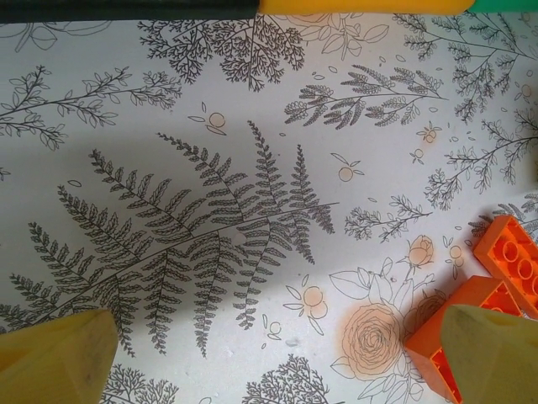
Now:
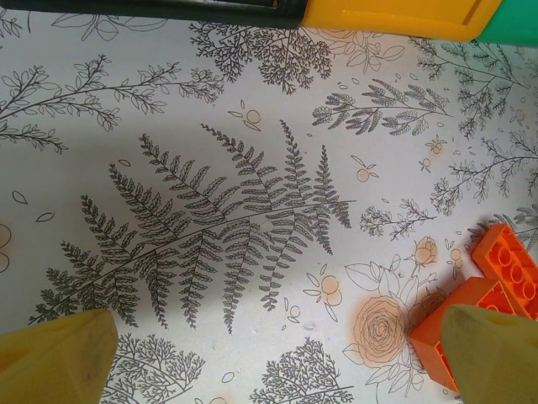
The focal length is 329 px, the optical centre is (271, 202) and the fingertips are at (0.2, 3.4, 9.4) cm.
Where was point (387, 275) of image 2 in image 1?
[378, 280]
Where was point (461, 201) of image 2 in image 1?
[459, 193]
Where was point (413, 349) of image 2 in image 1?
[409, 358]
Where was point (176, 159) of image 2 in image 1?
[133, 174]
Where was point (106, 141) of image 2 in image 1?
[52, 162]
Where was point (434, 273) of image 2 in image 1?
[431, 275]
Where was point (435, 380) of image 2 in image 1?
[434, 390]
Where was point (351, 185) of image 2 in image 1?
[333, 186]
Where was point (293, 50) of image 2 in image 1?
[259, 41]
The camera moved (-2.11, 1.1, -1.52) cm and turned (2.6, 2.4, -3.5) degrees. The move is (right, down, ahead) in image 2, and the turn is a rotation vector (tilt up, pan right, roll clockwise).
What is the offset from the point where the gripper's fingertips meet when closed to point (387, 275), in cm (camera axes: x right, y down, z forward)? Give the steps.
Match in image 1: (378, 280)
Lens distortion: small
Corrected for the turn = (378, 280) rotated by (-2.6, -2.4, 3.5) degrees = (359, 301)
Shift in x = 359 − 387 = -28 px
Pixels from centre = 359 − 271 = 88 px
Depth = (focal length × move right − pixels from centre × move ahead) ÷ shift = (329 × (-2.11) − 88 × (-1.52)) ÷ (-28) = (-694.19 − (-133.76)) ÷ (-28) = -560.43 ÷ (-28) = 20.0 cm
Right of the camera = (x − centre x) × depth ÷ focal length = (387 − 271) × 20.0 ÷ 329 = 7.1 cm
Down from the camera = (y − centre y) × depth ÷ focal length = (275 − 202) × 20.0 ÷ 329 = 4.4 cm
Offset = (right, down, depth) − fingertips = (7.1, 4.4, 20.0) − (0.2, 3.4, 9.4) = (6.9, 1.0, 10.6) cm
Between the fingers? no
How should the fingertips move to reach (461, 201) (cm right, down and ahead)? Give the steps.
Match in image 1: (459, 193)
Lens distortion: small
Corrected for the turn = (459, 193) rotated by (-2.6, -2.4, 3.5) degrees = (441, 219)
Shift in x = 441 − 461 = -20 px
Pixels from centre = 441 − 271 = 170 px
Depth = (focal length × move right − pixels from centre × move ahead) ÷ shift = (329 × (-2.11) − 170 × (-1.52)) ÷ (-20) = (-694.19 − (-258.4)) ÷ (-20) = -435.79 ÷ (-20) = 21.8 cm
Right of the camera = (x − centre x) × depth ÷ focal length = (461 − 271) × 21.8 ÷ 329 = 12.6 cm
Down from the camera = (y − centre y) × depth ÷ focal length = (201 − 202) × 21.8 ÷ 329 = -0.1 cm
Offset = (right, down, depth) − fingertips = (12.6, -0.1, 21.8) − (0.2, 3.4, 9.4) = (12.4, -3.5, 12.4) cm
Between the fingers? no
